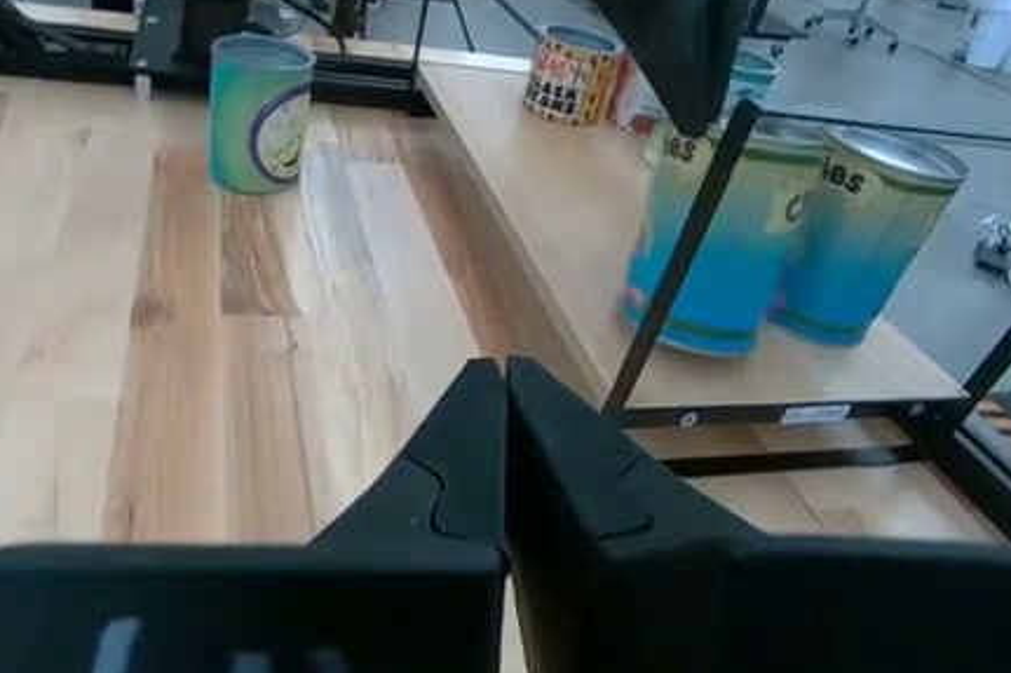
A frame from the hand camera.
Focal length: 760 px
The true length of the pale-blue-topped can at pixel <261, 64>, not its pixel size, is 10.6 centimeters.
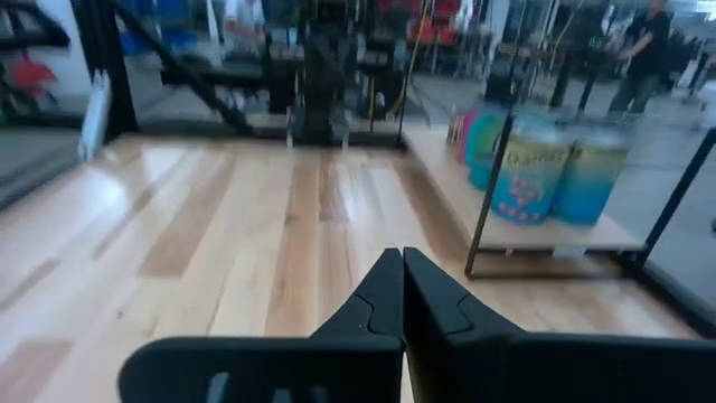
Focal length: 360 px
The true length of the can at pixel <595, 162>, not its pixel size, is 10.9 centimeters.
